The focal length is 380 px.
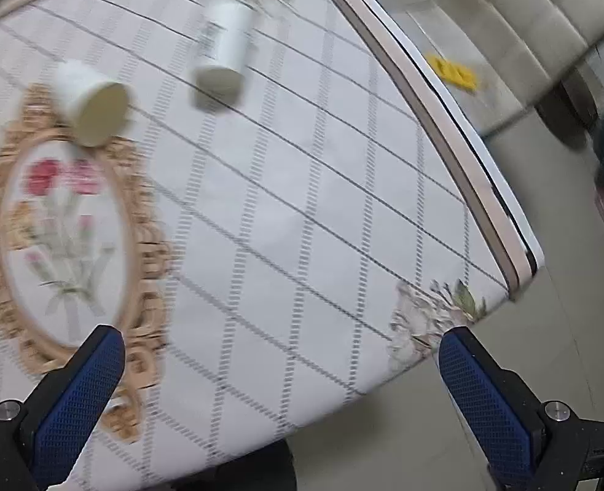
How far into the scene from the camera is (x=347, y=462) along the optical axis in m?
0.94

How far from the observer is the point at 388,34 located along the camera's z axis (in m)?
0.43

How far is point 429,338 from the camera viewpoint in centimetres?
34.0

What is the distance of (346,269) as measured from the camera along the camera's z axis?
1.131ft

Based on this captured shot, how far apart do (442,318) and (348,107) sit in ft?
0.78

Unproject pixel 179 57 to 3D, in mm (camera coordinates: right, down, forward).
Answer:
(-137, -211, 374)

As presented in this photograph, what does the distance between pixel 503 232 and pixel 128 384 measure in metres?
0.41

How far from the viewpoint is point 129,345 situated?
299 mm

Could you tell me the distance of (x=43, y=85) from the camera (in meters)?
0.34

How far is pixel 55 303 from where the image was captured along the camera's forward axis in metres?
0.29

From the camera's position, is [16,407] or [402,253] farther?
[402,253]

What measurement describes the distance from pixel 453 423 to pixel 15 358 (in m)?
1.13

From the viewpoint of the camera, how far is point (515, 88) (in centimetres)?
78.8

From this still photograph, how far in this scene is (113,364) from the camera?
0.10 metres

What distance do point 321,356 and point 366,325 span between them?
4.9 cm

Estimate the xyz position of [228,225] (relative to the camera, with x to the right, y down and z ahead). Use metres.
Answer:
(-0.066, -0.018, 0.338)

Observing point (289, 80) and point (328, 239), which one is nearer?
point (328, 239)

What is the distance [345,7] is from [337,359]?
43.0cm

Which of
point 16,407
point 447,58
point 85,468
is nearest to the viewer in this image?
point 16,407

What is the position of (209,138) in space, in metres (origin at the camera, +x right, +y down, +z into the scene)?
(-0.090, -0.105, 0.356)

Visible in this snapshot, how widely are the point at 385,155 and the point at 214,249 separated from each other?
197 mm

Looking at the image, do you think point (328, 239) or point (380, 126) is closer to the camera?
point (328, 239)

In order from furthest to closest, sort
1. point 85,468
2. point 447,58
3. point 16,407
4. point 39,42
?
point 447,58, point 39,42, point 85,468, point 16,407
